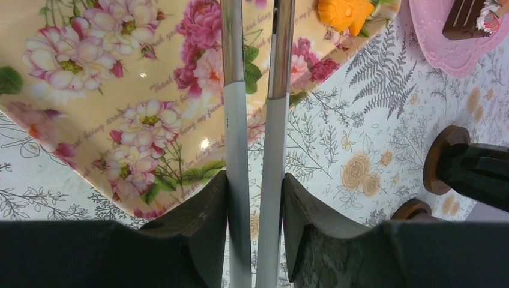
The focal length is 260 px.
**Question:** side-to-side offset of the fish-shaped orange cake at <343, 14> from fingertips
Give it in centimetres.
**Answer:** 7.0 cm to the right to line up with the fish-shaped orange cake at <343, 14>.

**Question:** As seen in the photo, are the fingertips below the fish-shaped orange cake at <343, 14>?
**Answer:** Yes.

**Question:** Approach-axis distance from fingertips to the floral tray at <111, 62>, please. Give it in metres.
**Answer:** The floral tray at <111, 62> is 0.053 m ahead.

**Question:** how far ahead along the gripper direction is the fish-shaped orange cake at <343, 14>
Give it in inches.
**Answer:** Roughly 5.2 in.

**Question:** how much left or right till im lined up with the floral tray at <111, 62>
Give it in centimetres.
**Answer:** Looks like 8.4 cm to the left.

